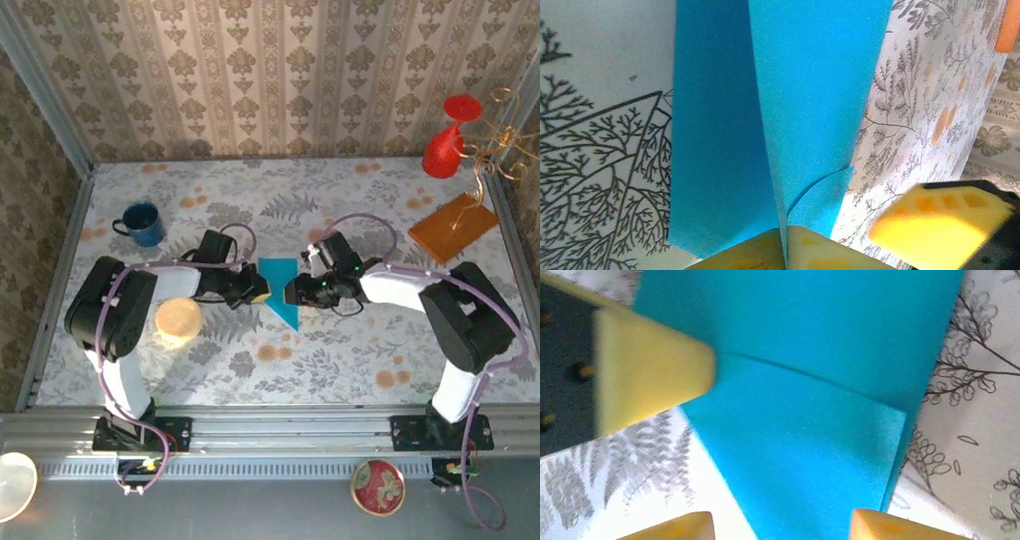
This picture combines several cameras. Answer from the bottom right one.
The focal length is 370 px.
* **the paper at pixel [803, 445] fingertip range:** 3 centimeters
